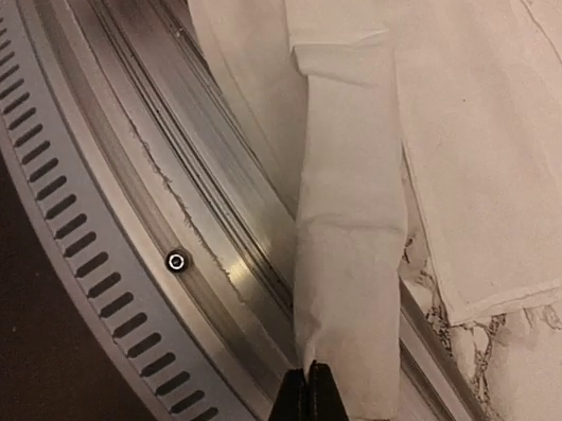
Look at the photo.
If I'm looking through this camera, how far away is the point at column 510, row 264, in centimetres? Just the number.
18.6
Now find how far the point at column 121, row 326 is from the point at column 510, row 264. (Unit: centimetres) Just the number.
21.2
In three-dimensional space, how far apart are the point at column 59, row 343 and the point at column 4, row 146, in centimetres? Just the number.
10.1
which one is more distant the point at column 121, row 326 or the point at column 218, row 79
point at column 218, row 79
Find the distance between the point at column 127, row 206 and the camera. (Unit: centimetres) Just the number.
15.7
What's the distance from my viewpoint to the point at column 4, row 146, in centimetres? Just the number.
14.9
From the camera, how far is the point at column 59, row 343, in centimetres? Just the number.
14.1
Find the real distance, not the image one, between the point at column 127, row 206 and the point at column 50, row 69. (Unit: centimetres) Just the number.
9.0
